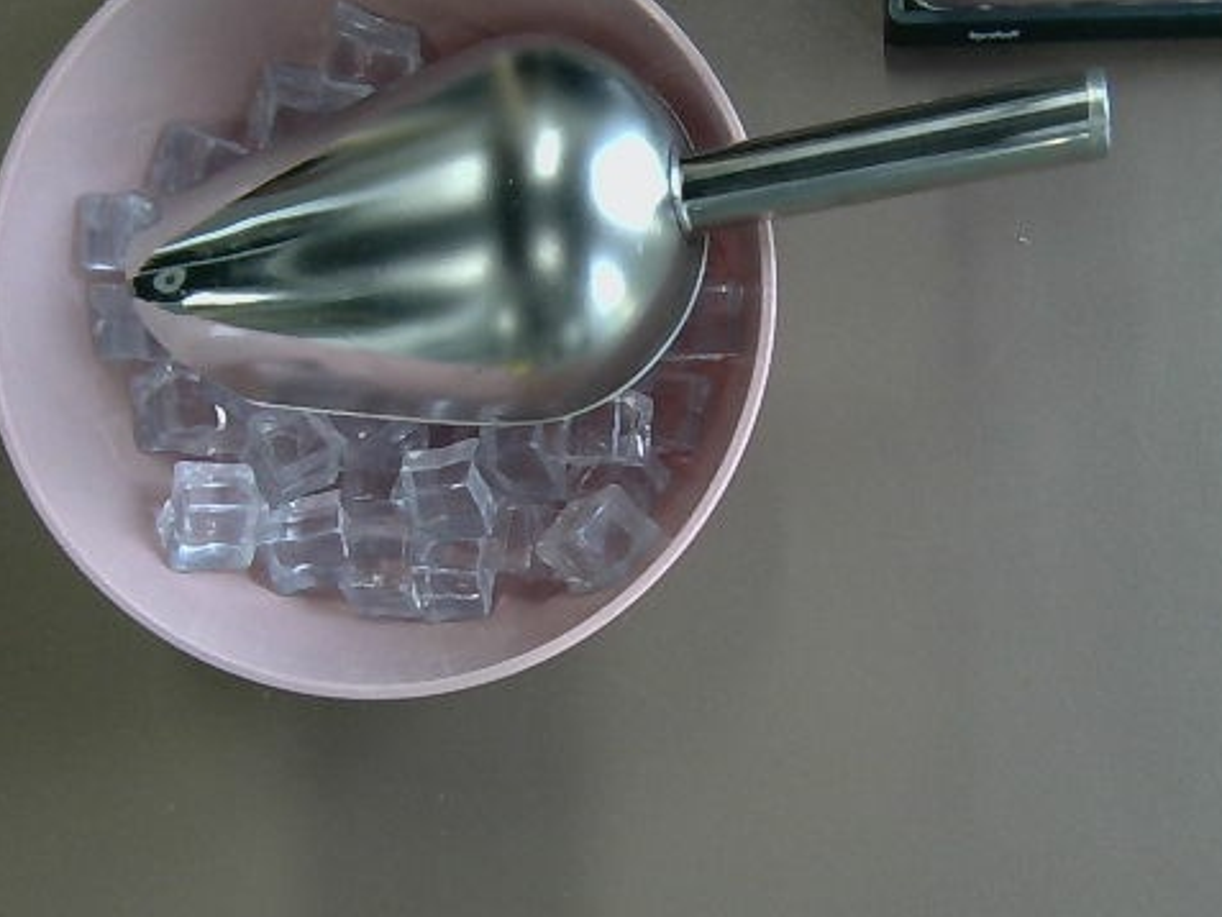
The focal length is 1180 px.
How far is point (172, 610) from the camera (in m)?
0.303
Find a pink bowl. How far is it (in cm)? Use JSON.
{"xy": [178, 47], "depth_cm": 31.6}
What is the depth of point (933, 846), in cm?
38.2
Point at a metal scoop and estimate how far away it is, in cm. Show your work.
Pixel: (477, 252)
Edge pixels: (548, 43), (683, 316)
Apparent size = √((683 - 548)² + (316 - 43)²) = 305 px
Actual size ≈ 7.1 cm
Distance = focal length · actual size / apparent size = 1180 · 7.1 / 305 = 27.5 cm
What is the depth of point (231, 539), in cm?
32.9
